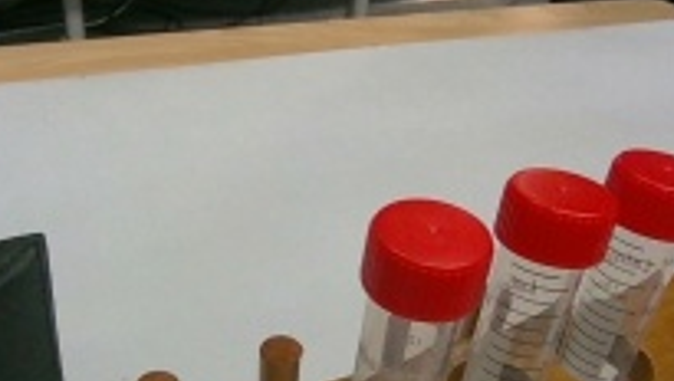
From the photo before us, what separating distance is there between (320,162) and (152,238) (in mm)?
105

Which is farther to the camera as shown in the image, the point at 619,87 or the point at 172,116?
the point at 619,87

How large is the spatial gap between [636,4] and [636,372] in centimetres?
64.4

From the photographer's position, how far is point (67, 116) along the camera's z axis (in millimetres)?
389

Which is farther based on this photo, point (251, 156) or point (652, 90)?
point (652, 90)

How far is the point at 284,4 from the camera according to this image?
89.16 inches

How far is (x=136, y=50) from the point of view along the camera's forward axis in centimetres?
51.2

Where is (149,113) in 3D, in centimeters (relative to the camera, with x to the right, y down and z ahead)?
(-10.4, -4.2, 40.1)

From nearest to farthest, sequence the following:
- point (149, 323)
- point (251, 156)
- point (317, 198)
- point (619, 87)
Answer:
point (149, 323) → point (317, 198) → point (251, 156) → point (619, 87)

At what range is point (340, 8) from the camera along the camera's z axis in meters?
2.298

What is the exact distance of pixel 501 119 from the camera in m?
0.445

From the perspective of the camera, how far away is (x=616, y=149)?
430 mm

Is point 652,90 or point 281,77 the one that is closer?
point 281,77

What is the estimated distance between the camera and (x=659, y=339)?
0.169 metres

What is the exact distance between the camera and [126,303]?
0.277 m

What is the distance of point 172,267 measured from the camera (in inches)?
11.75

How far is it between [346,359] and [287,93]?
0.215 m

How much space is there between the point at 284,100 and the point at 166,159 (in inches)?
3.78

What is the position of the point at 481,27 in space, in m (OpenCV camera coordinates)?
(0.125, -0.140, 0.628)

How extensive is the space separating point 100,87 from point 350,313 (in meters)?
0.225

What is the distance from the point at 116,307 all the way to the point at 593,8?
589 millimetres

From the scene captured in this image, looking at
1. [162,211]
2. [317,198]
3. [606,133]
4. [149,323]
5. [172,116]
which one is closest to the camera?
[149,323]

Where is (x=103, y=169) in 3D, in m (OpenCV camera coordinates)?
(-0.115, -0.010, 0.352)
